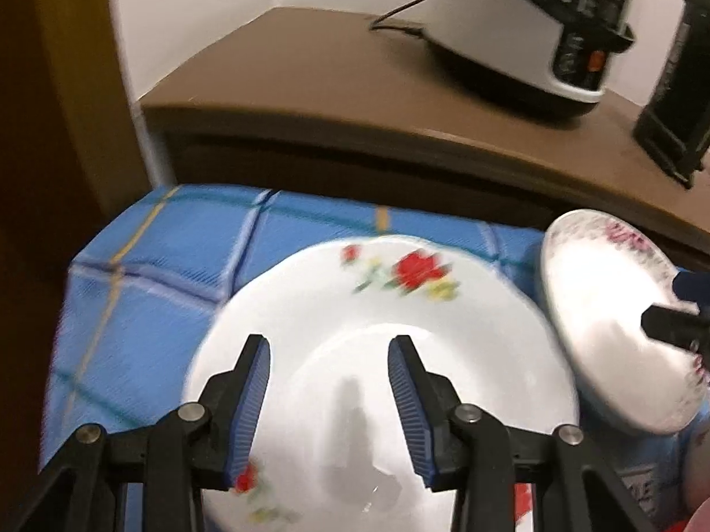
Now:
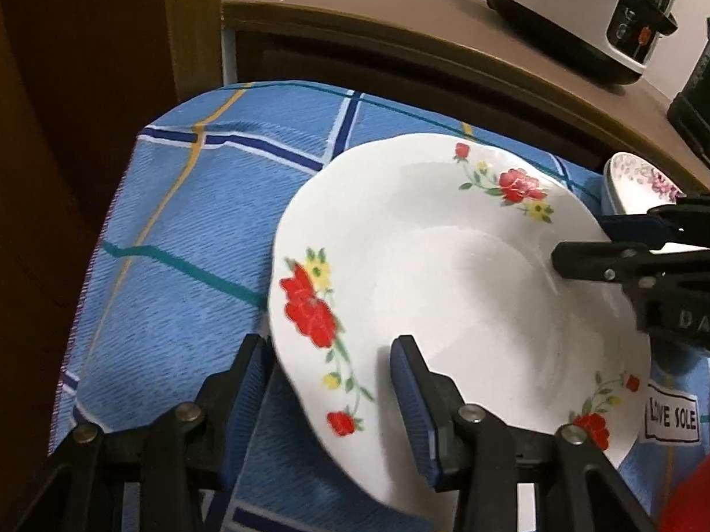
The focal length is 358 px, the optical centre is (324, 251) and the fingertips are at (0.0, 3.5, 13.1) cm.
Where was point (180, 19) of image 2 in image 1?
[92, 143]
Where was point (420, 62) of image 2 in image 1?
[339, 145]
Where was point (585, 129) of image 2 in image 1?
[526, 187]
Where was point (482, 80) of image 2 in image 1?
[404, 155]
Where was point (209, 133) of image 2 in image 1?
[125, 267]
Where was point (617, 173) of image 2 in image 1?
[560, 239]
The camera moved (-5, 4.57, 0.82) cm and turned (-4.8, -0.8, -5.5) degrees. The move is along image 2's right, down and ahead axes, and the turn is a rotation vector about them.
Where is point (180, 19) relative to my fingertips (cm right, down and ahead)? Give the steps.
Same point in image 1: (92, 143)
Lens distortion: too large to triangulate
Estimated depth: about 17.7 cm
Right of the camera: about -9.1 cm
Down from the camera: about -14.6 cm
Offset = (right, down, depth) - fingertips = (-9.1, -14.6, 17.7) - (0.0, 3.5, 13.1) = (-9.1, -18.1, 4.6) cm
If I closed now, would that point be between the fingertips? no
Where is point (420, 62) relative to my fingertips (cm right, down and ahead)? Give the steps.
Same point in image 1: (339, 145)
Lens distortion: too large to triangulate
Estimated depth: about 22.6 cm
Right of the camera: about 7.0 cm
Down from the camera: about -13.8 cm
Offset = (right, down, depth) - fingertips = (7.0, -13.8, 22.6) - (0.0, 3.5, 13.1) = (7.0, -17.3, 9.5) cm
If I closed now, would that point be between the fingertips? no
